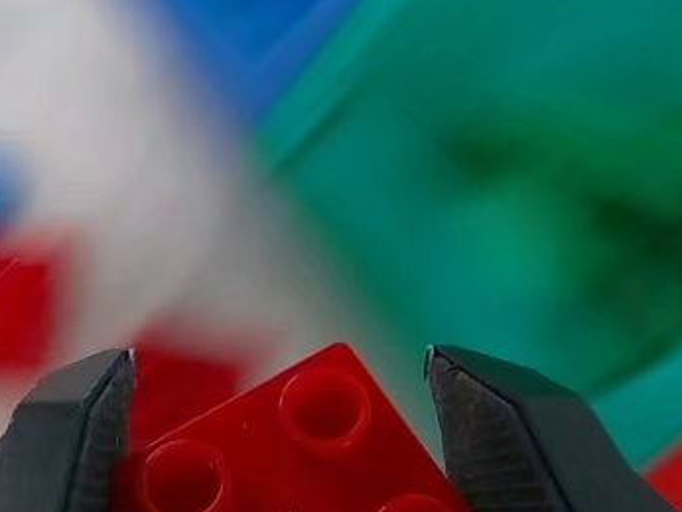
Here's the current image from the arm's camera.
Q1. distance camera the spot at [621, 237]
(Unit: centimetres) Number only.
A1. 24

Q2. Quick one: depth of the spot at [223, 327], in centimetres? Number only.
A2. 21

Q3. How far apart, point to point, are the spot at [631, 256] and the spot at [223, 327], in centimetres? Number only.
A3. 12

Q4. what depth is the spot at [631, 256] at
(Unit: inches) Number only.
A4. 9

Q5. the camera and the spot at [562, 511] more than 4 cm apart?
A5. yep

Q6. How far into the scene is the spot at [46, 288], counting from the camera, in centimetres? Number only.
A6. 19

